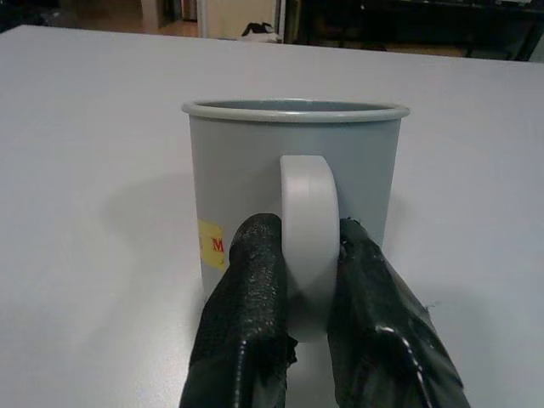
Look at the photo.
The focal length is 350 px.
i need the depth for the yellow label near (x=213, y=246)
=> 136 millimetres.
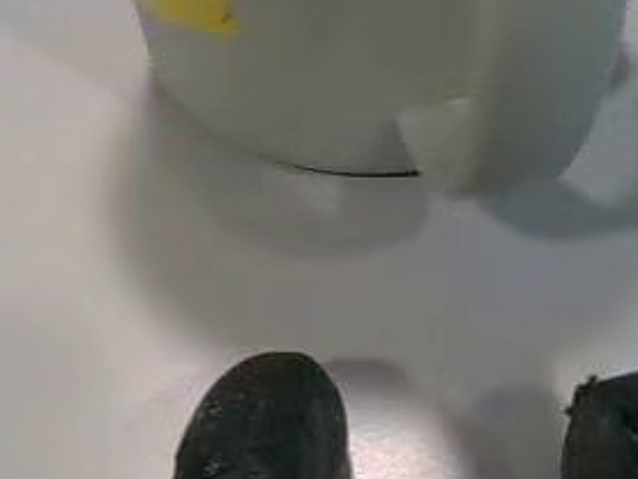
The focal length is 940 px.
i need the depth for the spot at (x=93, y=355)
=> 117 millimetres.
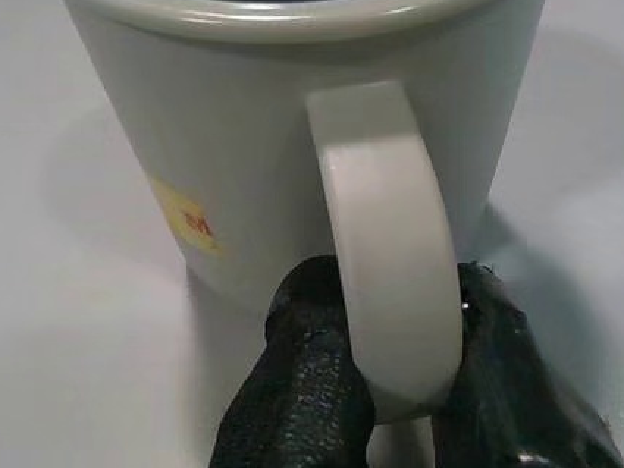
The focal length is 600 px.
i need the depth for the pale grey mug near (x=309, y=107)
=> 74 millimetres.
